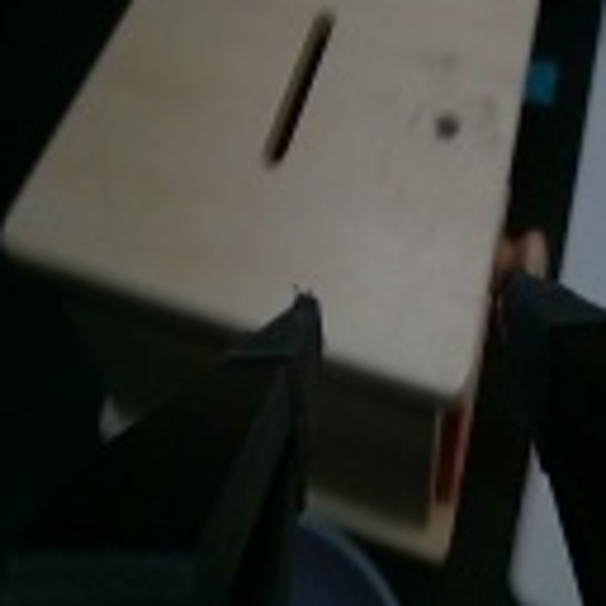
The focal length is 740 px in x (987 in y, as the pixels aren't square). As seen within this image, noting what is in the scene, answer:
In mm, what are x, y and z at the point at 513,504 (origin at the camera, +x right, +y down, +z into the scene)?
(90, 64, 314)

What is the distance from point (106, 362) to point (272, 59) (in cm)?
11.0

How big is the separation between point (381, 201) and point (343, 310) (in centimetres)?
3.4

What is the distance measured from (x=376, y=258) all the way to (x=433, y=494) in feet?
0.27

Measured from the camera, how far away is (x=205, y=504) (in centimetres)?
8.2

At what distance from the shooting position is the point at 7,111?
0.44 m

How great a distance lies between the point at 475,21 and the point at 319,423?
0.426ft

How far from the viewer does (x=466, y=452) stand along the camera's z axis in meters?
0.33

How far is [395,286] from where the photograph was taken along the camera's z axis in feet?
0.76

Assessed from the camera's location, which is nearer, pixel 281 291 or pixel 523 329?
pixel 523 329

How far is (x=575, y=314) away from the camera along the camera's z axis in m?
0.12

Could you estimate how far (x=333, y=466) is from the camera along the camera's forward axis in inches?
11.48

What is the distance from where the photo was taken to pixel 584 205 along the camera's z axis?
374 millimetres

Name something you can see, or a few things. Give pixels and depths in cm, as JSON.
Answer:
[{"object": "wooden box", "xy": [267, 158], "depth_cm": 26.4}]

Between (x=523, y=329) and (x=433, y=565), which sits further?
(x=433, y=565)

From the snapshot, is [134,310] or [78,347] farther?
[78,347]

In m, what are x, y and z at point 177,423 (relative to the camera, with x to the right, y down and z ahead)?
(-0.016, 0.011, 0.099)

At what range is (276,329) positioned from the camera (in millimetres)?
127
